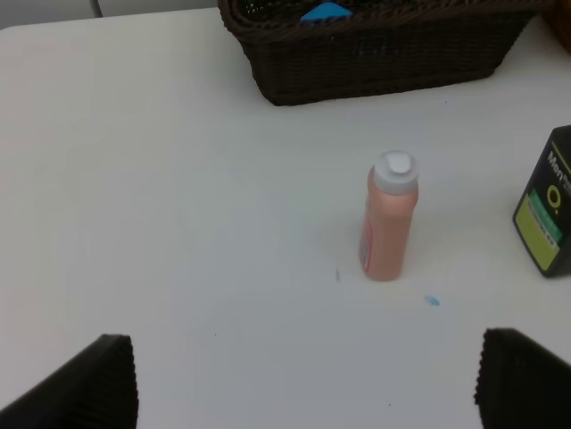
more remote of the pink bottle at (391, 228) and the dark basket: the dark basket
width of the pink bottle at (391, 228): 3 cm
the dark basket at (383, 63) / the black pump bottle at (550, 215) distance: 23 cm
